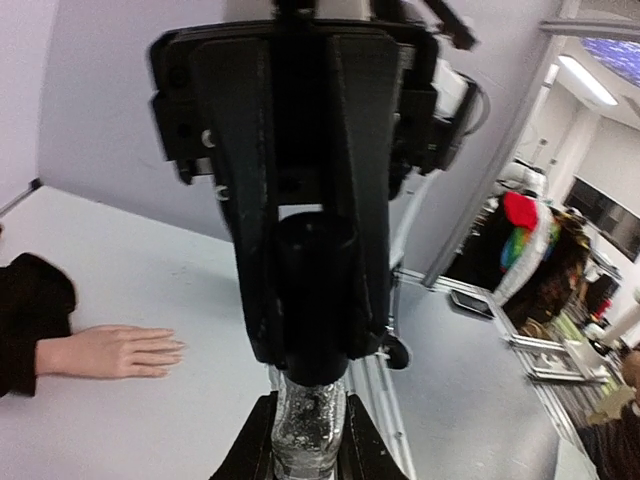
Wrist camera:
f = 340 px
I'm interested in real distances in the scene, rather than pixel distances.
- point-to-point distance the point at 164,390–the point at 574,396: 94.8 centimeters.
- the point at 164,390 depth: 38.6 centimeters.
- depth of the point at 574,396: 64.0 centimeters.
